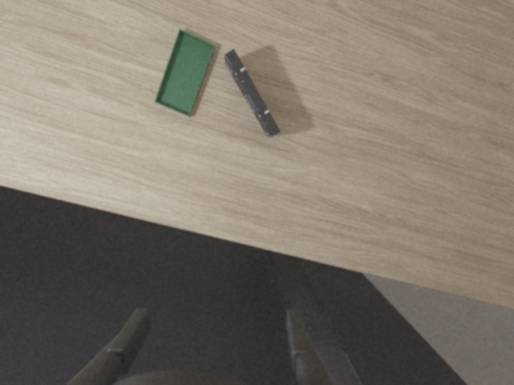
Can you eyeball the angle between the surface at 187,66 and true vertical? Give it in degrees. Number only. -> 90
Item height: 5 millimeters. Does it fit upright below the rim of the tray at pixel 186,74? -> Yes
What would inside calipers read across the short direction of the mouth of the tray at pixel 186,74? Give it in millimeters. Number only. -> 46
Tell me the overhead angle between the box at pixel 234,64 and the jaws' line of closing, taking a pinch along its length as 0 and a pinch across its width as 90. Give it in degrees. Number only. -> 59
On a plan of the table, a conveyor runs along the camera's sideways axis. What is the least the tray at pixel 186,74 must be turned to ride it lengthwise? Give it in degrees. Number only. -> 67
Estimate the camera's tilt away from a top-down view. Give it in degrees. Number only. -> 13
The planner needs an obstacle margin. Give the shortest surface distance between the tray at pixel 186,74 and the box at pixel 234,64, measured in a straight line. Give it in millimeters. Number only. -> 20
